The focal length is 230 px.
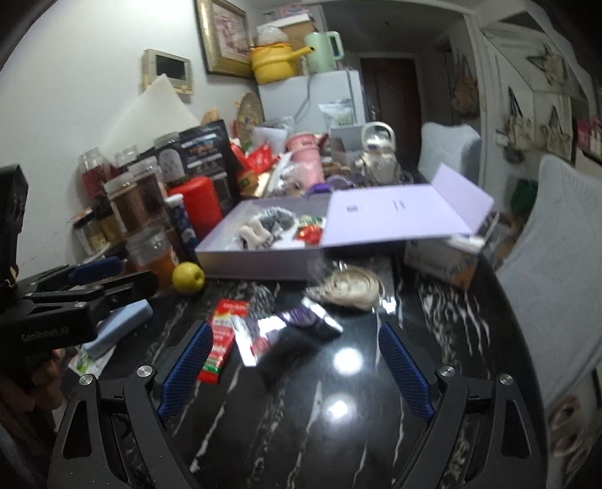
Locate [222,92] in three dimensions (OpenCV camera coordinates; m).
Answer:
(-0.342, -0.683, 0.831)

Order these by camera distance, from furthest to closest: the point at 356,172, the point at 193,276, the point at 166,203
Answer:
the point at 356,172, the point at 166,203, the point at 193,276

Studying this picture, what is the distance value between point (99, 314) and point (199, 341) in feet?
0.208

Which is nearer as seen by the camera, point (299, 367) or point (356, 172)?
point (299, 367)

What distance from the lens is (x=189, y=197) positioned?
41.7cm

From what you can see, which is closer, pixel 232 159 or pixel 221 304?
pixel 221 304

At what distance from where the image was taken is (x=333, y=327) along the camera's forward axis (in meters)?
0.271

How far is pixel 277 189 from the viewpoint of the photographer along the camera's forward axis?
0.543m

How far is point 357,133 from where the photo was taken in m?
0.717

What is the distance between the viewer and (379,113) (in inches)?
128.14

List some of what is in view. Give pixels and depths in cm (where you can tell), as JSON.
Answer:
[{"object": "open lavender box", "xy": [259, 263], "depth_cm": 35.9}, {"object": "tissue box", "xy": [441, 260], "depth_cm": 29.2}, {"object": "box lid", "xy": [398, 214], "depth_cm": 34.7}, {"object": "foil packets", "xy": [309, 320], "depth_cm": 23.8}, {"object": "red packet", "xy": [225, 335], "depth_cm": 26.9}, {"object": "clear bag", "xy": [350, 289]}]

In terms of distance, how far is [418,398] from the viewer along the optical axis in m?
0.062

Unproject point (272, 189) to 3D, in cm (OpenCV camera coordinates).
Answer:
(-7.1, -13.7, 57.0)

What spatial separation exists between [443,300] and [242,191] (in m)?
0.504

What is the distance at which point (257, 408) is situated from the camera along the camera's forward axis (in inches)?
7.50

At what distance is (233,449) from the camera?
15.0cm

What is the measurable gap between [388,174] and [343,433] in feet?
1.592

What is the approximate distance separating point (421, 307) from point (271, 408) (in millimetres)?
221
